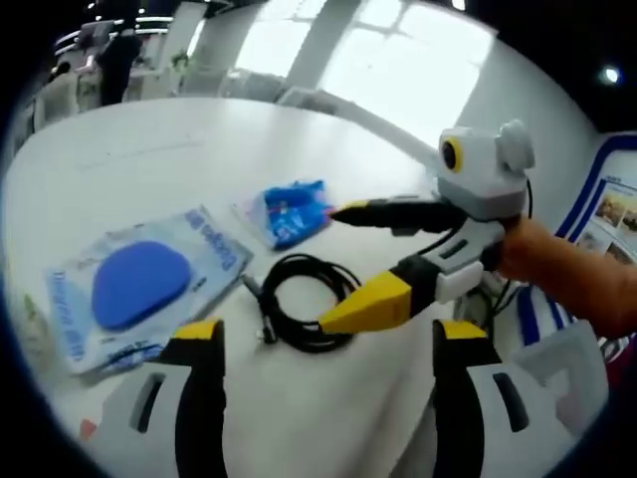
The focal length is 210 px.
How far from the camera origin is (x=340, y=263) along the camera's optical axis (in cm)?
26.9

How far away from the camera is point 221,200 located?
0.262m

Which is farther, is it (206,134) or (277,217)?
(206,134)

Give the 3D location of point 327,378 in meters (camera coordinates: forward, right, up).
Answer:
(0.149, 0.001, -0.123)

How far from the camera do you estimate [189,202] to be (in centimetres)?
23.2

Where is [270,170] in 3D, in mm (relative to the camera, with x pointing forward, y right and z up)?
(383, -109, 121)

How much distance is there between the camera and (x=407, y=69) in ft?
5.573

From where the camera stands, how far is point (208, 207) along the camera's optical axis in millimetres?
242

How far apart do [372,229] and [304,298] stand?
20.7 centimetres

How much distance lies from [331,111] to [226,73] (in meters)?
1.409

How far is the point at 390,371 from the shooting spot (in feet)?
0.562

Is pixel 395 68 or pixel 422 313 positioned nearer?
pixel 422 313

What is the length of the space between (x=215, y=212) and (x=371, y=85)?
256.4 centimetres

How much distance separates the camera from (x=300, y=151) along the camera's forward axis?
1.738ft

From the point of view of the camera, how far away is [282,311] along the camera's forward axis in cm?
17.0

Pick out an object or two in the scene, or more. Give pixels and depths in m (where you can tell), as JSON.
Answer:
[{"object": "coiled black cable", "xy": [305, 298]}, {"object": "crumpled blue bag", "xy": [292, 211], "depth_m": 0.277}, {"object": "white table", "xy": [149, 149]}]

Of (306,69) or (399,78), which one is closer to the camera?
(399,78)

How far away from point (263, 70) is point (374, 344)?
13.043 feet
